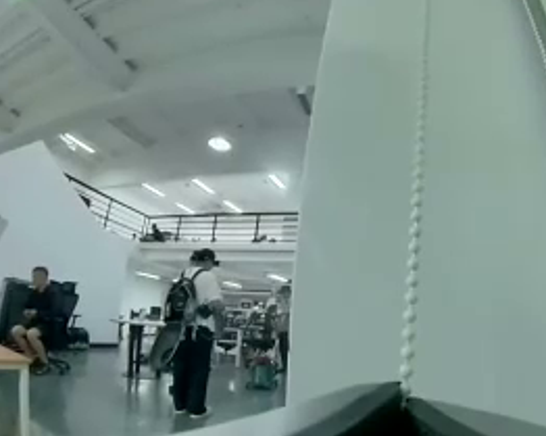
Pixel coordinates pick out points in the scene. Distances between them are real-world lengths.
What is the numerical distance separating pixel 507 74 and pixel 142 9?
2.020 metres

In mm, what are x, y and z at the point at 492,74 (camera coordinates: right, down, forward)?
(179, -133, 217)

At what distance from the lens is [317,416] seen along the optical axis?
0.081 metres

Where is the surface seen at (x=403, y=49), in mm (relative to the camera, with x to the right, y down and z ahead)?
(112, -166, 267)

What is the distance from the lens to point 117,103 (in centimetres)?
227.5

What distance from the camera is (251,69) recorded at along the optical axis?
182.8 centimetres

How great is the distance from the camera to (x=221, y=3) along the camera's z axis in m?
1.564

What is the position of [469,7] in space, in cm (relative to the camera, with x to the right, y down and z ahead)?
(18.1, -22.7, 25.1)

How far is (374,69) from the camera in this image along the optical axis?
0.273 m

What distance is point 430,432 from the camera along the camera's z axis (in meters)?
0.070

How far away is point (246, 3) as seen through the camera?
5.031ft

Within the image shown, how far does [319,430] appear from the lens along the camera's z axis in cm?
7.3

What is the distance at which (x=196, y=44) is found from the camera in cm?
188.2
